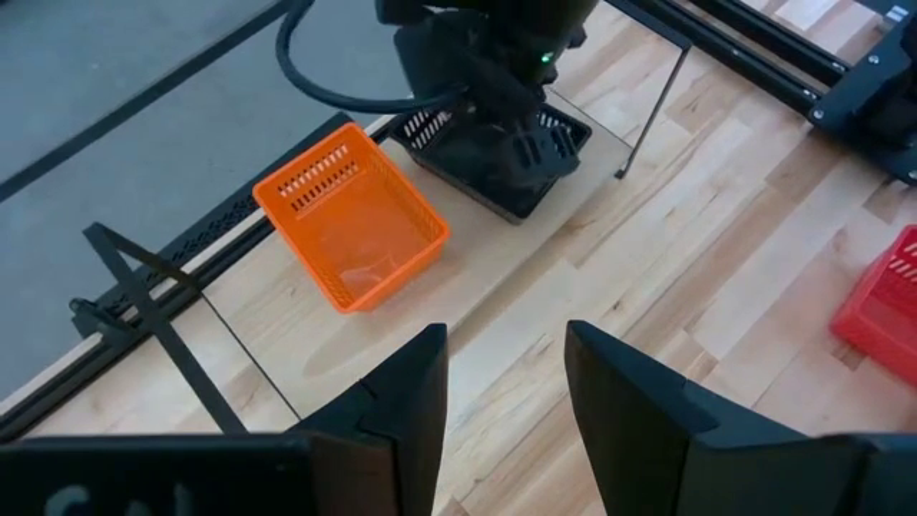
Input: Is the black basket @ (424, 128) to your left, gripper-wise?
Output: yes
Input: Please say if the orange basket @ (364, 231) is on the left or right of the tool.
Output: Should be left.
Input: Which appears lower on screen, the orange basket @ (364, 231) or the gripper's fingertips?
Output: The gripper's fingertips are lower in the 2D image.
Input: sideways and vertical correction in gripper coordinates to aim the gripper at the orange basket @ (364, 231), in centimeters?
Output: It's 11.0 centimeters to the left and 7.4 centimeters down in the gripper's frame.
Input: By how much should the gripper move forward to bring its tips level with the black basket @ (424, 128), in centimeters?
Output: 41.3 centimeters along the approach axis.
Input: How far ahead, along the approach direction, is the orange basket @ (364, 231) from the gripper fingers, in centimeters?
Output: The orange basket @ (364, 231) is 35.3 centimeters ahead.
